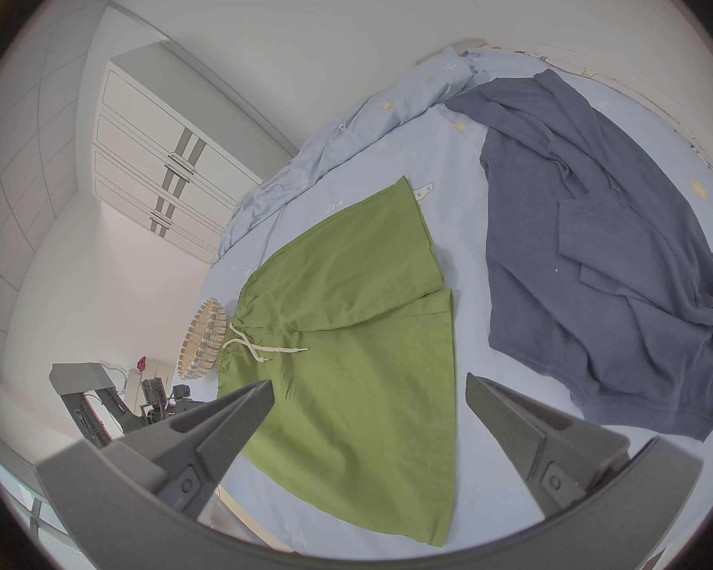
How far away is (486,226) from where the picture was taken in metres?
0.225

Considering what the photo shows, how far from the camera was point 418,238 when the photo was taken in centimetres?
27.6

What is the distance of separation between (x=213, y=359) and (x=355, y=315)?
507 mm

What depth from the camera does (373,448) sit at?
0.606ft

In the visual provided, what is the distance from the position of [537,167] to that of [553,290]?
0.186 meters

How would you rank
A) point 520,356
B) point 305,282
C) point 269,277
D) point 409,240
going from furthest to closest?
1. point 269,277
2. point 305,282
3. point 409,240
4. point 520,356

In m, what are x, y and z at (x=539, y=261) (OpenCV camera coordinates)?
(0.179, -0.022, 0.159)

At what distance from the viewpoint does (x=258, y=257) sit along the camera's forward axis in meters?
0.657

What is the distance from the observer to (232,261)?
0.878 meters

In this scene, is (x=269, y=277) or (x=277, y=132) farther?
(x=277, y=132)

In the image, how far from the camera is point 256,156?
4.052 feet

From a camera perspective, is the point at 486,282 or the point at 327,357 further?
the point at 327,357

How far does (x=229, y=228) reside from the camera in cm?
104.1

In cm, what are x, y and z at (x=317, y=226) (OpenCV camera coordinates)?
(-8.7, -13.1, 45.5)

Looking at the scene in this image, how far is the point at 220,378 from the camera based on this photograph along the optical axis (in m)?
0.390

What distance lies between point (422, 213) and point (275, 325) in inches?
12.16

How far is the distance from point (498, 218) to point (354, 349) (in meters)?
0.243

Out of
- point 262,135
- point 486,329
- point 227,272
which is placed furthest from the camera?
point 262,135

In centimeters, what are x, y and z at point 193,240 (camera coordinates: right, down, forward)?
(-168.9, -44.4, 179.9)

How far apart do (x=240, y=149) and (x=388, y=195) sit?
1.358 m

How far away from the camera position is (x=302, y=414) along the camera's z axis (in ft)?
0.830

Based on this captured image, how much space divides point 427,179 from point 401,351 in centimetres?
28.6

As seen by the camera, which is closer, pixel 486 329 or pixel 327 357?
pixel 486 329
